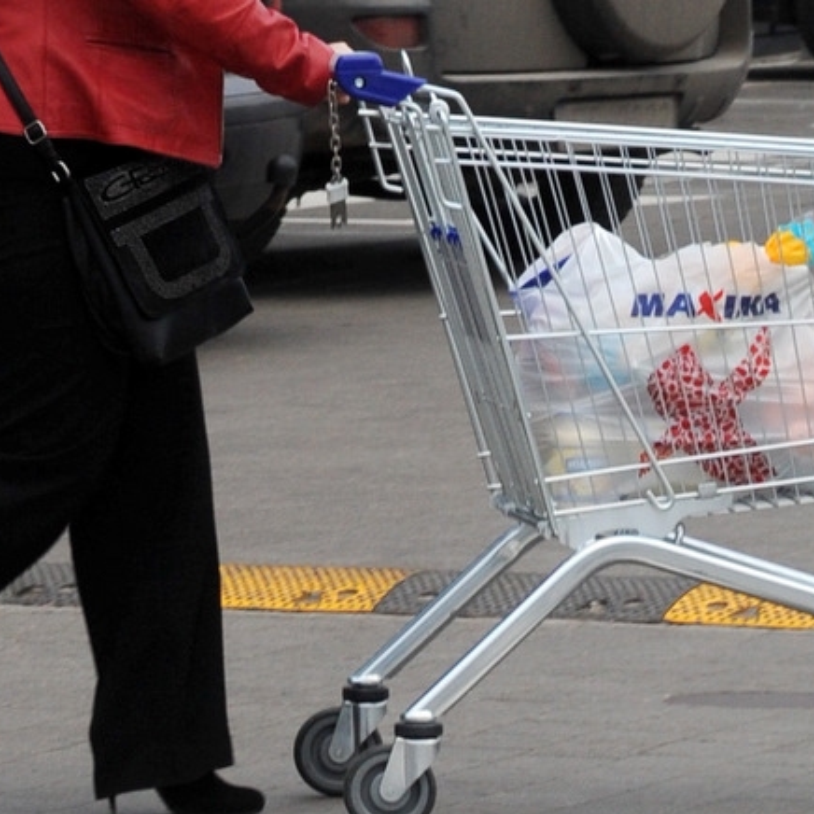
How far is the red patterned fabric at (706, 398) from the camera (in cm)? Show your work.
Endpoints: (762, 329), (761, 483)
Physical size ≈ 24.2 cm
Apparent size = √((762 - 761)² + (483 - 329)²) = 154 px
Focal length ≈ 6550 px
Distance from the camera = focal length × physical size / apparent size = 6550 × 24.2 / 154 = 1029.3 cm
